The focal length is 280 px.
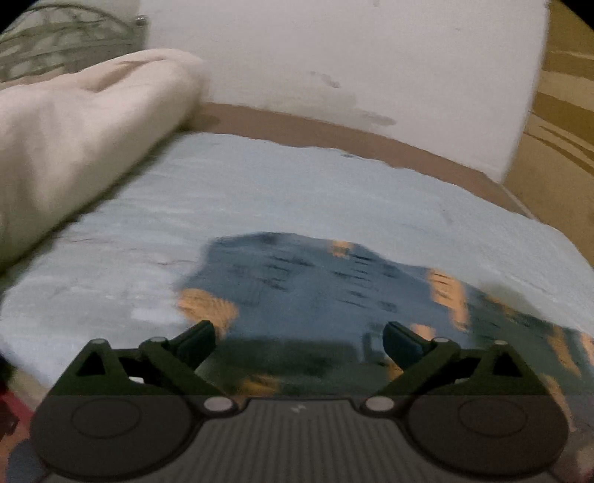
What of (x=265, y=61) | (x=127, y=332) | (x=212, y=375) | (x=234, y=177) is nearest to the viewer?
(x=212, y=375)

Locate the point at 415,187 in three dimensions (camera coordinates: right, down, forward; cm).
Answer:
(24.9, -15.2, 54.7)

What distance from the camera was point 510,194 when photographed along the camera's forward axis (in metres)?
1.120

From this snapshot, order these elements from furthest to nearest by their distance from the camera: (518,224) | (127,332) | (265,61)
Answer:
(265,61) > (518,224) > (127,332)

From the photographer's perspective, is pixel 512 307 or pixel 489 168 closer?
pixel 512 307

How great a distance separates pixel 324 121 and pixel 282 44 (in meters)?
0.478

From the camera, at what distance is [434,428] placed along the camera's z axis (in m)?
0.045

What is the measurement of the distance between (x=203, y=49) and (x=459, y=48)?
1.342 m

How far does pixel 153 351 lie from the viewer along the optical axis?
84 mm

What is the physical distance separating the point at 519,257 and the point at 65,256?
703mm

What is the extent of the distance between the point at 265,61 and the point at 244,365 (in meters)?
1.458

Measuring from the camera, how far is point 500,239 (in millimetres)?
440

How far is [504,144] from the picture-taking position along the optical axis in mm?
1132

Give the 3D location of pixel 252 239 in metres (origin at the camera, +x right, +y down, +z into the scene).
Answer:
(-0.047, -0.018, 0.267)

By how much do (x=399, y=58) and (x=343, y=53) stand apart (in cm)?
27.8

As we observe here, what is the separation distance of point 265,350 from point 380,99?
1383 mm

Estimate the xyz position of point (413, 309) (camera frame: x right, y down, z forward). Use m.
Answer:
(0.105, 0.048, 0.238)

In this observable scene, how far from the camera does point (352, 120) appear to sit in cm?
127.4

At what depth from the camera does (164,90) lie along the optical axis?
43.9 centimetres

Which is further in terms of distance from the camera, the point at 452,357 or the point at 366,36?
the point at 366,36

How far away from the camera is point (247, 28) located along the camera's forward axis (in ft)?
3.368

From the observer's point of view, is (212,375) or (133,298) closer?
(212,375)

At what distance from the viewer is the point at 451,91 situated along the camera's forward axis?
105.9cm
